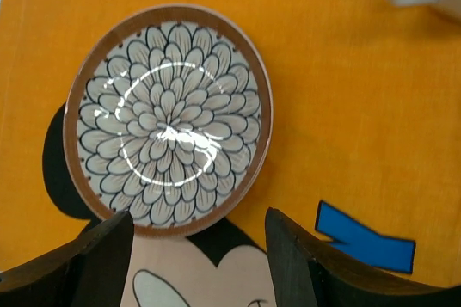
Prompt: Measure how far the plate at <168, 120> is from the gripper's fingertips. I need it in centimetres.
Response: 18.8 cm

